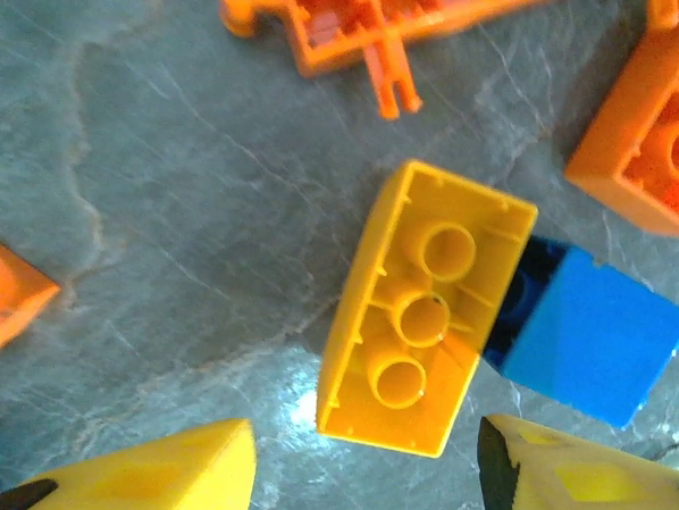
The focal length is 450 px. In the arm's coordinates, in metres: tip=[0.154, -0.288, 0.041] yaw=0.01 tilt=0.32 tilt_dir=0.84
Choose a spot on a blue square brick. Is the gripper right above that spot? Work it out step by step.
Blue square brick: pixel (596, 341)
Where the gripper would land: (352, 409)
Error right in the picture ≈ 0.055 m
Error up in the picture ≈ 0.016 m
Picture right, in the arm's axes = (cos(yaw), sin(yaw)) = (cos(0.01), sin(0.01)) = (1.000, 0.010)
Picture up, in the arm's axes = (-sin(yaw), cos(yaw)) = (-0.010, 1.000)
Move = error right * picture right + error up * picture up = 0.055 * (1.000, 0.010) + 0.016 * (-0.010, 1.000) = (0.055, 0.017) m
Target = tip + move = (0.154, -0.288) + (0.055, 0.017) = (0.209, -0.271) m
Length of the move = sqrt(0.055^2 + 0.017^2) = 0.058 m
Lined up (within 0.02 m)? 0.058 >= 0.02, so no
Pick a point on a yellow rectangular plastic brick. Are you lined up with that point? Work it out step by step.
Yellow rectangular plastic brick: pixel (426, 307)
Where the gripper would land: (352, 409)
Error right in the picture ≈ 0.019 m
Error up in the picture ≈ 0.024 m
Picture right, in the arm's axes = (cos(yaw), sin(yaw)) = (cos(0.01), sin(0.01)) = (1.000, 0.010)
Picture up, in the arm's axes = (-sin(yaw), cos(yaw)) = (-0.010, 1.000)
Move = error right * picture right + error up * picture up = 0.019 * (1.000, 0.010) + 0.024 * (-0.010, 1.000) = (0.019, 0.024) m
Target = tip + move = (0.154, -0.288) + (0.019, 0.024) = (0.173, -0.264) m
Length of the move = sqrt(0.019^2 + 0.024^2) = 0.031 m
Lined up (within 0.02 m)? 0.031 >= 0.02, so no
